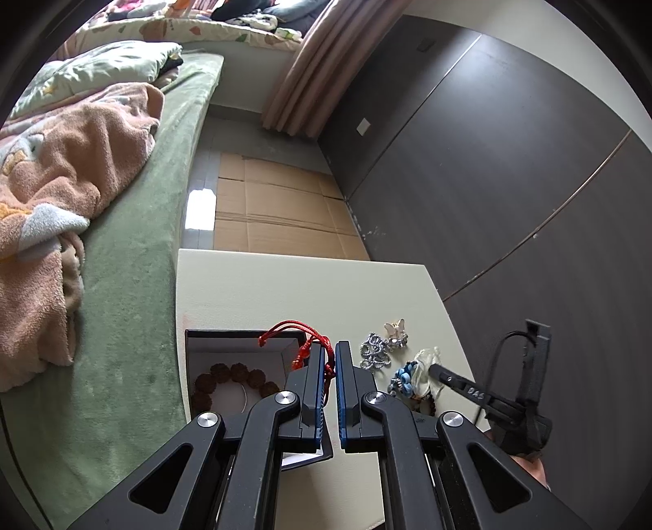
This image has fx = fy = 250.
I want the depth gap: how far behind the spot at pixel [144, 387] is the spot at pixel [247, 191] (centimetres)? -> about 86.4 cm
How far do you reckon the spot at pixel [466, 340] is from the spot at pixel [166, 232] (centimetres)? -> about 85.3 cm
whether the spot at pixel [484, 351] is farther from the viewer than the spot at pixel [394, 112] -> no
How far from the camera would you say the spot at pixel [166, 232] is (centimetres)? -> about 26.6 cm
Give me the depth of the spot at pixel [466, 340]. Report lengths in centimetres. -> about 73.5 cm
How far do you reckon the spot at pixel [247, 191] is from the spot at pixel [144, 387] (centimetres)? -> about 102.1 cm
Depth to the spot at pixel [496, 115], please. Report lengths in centimetres. -> about 57.7 cm
